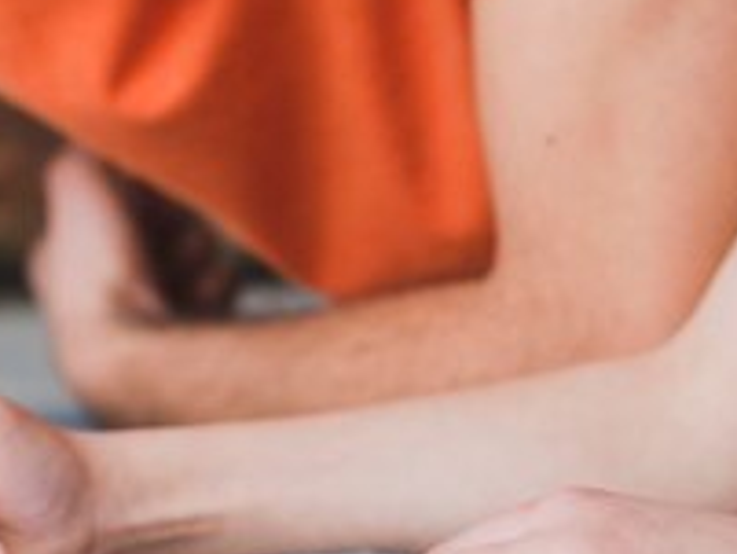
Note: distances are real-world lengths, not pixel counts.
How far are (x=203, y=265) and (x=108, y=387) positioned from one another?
234 mm

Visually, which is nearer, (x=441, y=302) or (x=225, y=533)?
(x=225, y=533)

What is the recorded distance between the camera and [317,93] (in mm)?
1653

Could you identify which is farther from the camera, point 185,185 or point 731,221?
point 185,185

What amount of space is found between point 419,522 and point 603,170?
0.21m

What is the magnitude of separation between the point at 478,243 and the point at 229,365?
17 cm

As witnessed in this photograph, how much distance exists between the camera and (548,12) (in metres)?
1.40

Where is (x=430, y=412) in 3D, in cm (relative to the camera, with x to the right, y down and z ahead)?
(3, 6, 134)

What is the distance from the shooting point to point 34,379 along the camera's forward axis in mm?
2384

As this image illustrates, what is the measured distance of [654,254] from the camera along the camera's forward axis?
1400 mm

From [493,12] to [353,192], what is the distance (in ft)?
0.89

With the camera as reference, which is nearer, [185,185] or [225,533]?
[225,533]

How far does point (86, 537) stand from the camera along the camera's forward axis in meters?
1.30

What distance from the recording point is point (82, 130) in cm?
173

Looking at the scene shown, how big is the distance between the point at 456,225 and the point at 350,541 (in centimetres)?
37

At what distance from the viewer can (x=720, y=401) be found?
1.29 m

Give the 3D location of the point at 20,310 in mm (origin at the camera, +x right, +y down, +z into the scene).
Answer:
(-364, 35, 3036)

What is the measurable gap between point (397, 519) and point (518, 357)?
0.18m

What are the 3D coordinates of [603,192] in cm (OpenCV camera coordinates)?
(11, -4, 141)

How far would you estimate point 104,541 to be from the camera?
131 cm

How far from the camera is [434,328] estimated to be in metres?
1.57
